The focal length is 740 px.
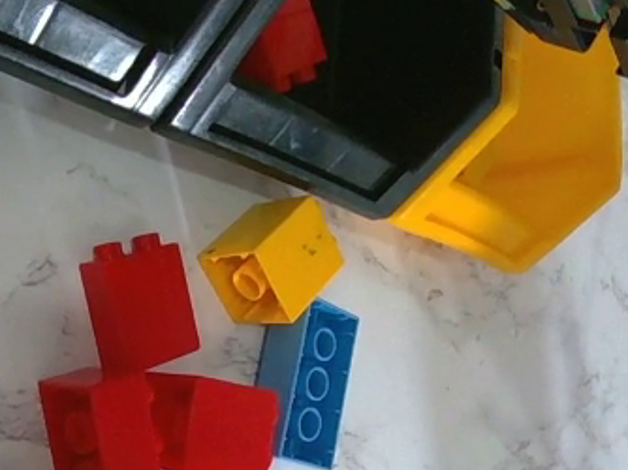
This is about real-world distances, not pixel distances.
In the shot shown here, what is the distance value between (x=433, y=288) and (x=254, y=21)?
213 millimetres

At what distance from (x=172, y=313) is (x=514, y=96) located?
157mm

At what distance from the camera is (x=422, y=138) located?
0.304m

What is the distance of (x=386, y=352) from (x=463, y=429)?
0.081 meters

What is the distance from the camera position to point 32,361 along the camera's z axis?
220 millimetres

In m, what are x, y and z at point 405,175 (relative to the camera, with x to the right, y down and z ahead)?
(0.035, -0.023, 0.301)

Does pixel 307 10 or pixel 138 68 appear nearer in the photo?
pixel 138 68

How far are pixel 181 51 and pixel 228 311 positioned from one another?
107mm

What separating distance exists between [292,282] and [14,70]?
11.9 cm

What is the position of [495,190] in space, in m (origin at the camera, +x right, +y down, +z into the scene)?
(0.097, -0.023, 0.414)

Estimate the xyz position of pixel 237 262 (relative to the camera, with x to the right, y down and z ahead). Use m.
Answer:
(-0.028, 0.010, 0.272)

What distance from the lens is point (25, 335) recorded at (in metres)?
0.219

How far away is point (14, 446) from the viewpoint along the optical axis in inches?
8.34

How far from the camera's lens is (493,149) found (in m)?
0.420

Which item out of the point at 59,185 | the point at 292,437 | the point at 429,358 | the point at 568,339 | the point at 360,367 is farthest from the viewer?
the point at 568,339

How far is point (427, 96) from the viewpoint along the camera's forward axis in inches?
12.06

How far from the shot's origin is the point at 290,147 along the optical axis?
0.871ft

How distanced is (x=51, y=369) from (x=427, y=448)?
8.60 inches

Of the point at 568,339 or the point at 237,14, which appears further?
the point at 568,339

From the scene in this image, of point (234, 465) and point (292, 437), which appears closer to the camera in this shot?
point (234, 465)

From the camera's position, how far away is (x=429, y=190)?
1.027ft

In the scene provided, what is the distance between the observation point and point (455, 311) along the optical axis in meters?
0.408

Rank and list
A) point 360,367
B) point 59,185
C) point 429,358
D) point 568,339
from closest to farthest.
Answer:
point 59,185 → point 360,367 → point 429,358 → point 568,339
